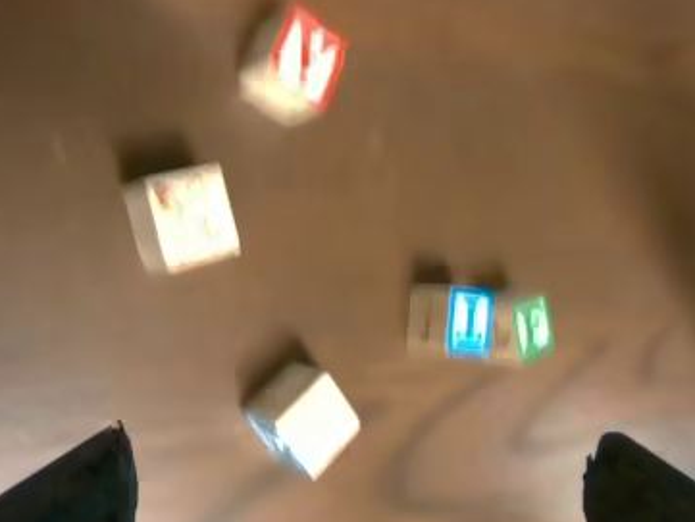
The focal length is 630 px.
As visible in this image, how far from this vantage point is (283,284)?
0.923 feet

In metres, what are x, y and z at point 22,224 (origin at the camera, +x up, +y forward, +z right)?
(0.013, 0.222, -0.115)

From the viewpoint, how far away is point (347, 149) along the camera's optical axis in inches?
11.89

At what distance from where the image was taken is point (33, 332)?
224mm

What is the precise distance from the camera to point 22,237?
22.2 cm

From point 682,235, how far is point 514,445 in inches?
9.29

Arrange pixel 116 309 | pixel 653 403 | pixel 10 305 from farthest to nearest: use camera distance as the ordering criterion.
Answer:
pixel 653 403 → pixel 116 309 → pixel 10 305

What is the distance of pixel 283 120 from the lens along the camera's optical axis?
28.2 centimetres

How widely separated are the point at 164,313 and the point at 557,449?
0.864ft

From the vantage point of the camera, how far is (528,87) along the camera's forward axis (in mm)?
379

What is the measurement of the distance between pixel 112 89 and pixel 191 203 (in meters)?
0.058

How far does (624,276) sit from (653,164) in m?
0.093

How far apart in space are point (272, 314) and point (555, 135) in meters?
0.226

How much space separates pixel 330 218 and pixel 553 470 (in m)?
0.220

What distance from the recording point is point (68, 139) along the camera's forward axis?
9.10 inches

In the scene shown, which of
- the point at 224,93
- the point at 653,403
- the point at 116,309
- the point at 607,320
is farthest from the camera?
the point at 653,403

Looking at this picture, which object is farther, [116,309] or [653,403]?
[653,403]

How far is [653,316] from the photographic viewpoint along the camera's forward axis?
0.453m

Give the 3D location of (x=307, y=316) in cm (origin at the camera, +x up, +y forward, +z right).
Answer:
(-2.5, 28.8, -1.8)

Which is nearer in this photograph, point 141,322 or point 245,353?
point 141,322

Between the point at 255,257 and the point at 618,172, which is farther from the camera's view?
the point at 618,172

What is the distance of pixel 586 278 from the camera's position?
408 mm

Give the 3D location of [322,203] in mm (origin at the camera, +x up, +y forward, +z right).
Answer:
(27, 293, -12)
